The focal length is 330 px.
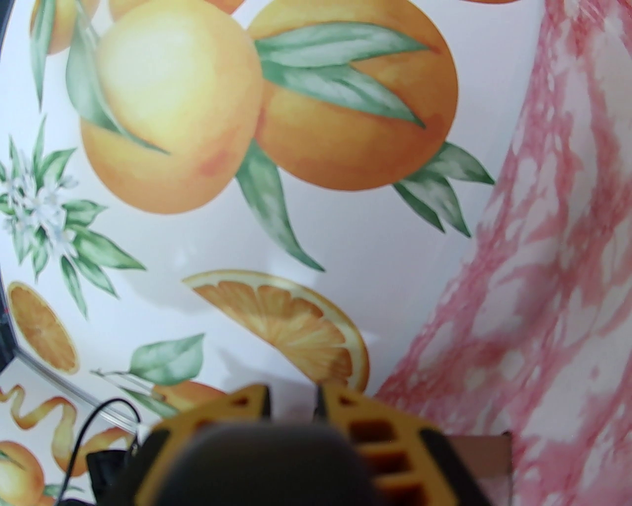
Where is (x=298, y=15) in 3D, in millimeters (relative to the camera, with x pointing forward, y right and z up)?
(320, 3, 262)

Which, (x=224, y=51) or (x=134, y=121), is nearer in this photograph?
(x=224, y=51)

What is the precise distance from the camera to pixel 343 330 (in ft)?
1.58

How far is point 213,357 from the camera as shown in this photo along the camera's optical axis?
54.4cm

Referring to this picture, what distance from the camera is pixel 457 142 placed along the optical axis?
0.35 m

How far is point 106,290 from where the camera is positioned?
0.52 metres

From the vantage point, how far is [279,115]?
372mm

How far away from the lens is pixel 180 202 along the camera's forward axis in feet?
1.42

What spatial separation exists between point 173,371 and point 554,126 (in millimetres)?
725

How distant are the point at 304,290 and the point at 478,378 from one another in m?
0.27

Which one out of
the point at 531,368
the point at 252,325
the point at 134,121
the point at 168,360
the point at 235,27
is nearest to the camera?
the point at 531,368

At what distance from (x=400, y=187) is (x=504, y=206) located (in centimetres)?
13.4

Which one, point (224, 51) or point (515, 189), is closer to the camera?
point (515, 189)

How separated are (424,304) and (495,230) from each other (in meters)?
0.16

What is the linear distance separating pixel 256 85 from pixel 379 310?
0.35 m

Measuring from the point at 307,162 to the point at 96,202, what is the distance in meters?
0.34

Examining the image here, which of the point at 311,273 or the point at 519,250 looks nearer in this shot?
the point at 519,250

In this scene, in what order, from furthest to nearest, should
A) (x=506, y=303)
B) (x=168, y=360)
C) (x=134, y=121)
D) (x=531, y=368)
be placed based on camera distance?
1. (x=168, y=360)
2. (x=134, y=121)
3. (x=506, y=303)
4. (x=531, y=368)

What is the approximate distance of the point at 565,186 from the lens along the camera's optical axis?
21.3cm

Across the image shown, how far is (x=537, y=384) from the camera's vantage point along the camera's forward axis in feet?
0.59

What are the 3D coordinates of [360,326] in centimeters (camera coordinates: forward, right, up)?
(47.6, 9.6, -13.3)

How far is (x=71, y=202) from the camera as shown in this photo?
0.46 metres

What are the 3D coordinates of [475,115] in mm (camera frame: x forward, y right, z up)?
(337, 220, 151)
